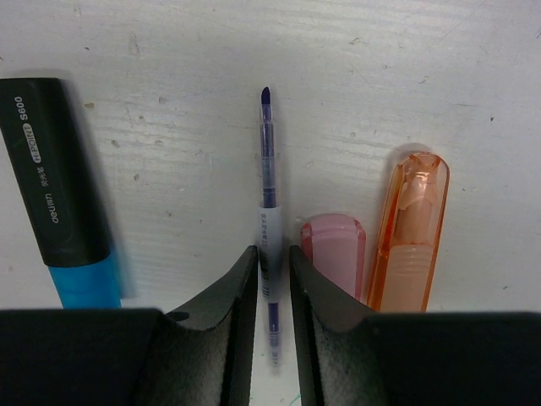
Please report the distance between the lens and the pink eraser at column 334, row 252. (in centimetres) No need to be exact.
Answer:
Close to 14 centimetres.
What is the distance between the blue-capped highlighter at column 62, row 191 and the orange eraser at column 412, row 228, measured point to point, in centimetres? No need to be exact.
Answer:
It comes to 14 centimetres.
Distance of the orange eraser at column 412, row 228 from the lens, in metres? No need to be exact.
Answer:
Approximately 0.13 metres.
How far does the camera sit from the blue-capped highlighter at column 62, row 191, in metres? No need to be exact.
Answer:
Looks like 0.13 metres.
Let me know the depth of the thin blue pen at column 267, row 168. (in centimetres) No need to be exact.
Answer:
Approximately 13 centimetres.
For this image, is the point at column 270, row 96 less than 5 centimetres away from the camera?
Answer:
No
